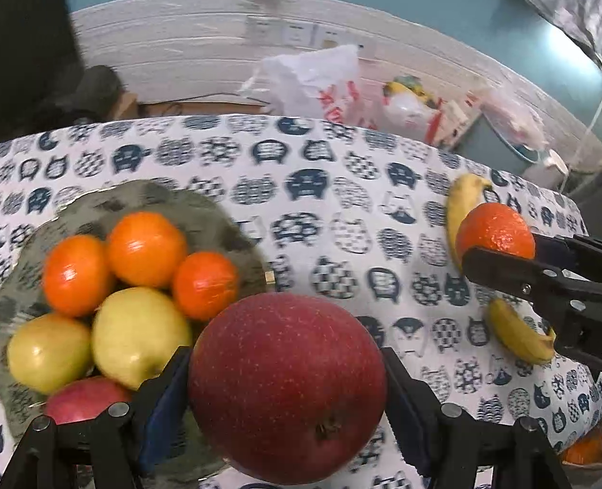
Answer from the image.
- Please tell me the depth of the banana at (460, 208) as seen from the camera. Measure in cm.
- 29.1 cm
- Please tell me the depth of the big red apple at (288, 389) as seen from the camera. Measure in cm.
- 7.3 cm
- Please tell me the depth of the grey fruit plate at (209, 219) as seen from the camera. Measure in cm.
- 21.4 cm
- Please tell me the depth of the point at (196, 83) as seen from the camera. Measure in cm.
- 74.2 cm
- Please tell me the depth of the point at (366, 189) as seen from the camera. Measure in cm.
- 29.4 cm
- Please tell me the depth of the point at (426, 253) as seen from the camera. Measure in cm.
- 28.7 cm
